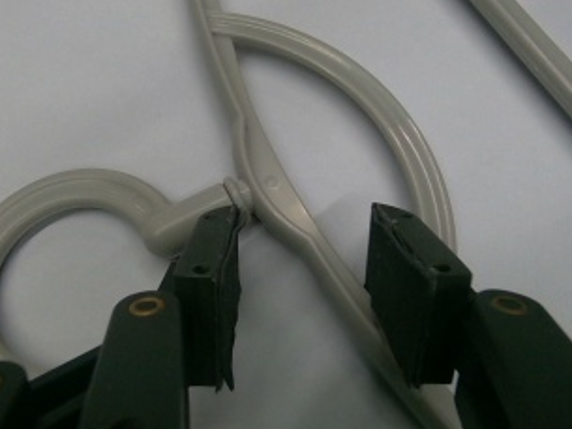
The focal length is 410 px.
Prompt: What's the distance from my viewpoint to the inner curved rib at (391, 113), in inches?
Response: About 4.7 in

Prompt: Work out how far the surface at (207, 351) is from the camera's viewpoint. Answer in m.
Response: About 0.065 m

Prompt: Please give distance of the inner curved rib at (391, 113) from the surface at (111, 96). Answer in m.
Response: About 0.085 m

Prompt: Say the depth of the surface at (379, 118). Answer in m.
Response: About 0.119 m

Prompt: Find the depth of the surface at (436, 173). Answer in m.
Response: About 0.114 m

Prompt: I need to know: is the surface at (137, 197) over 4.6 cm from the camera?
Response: Yep

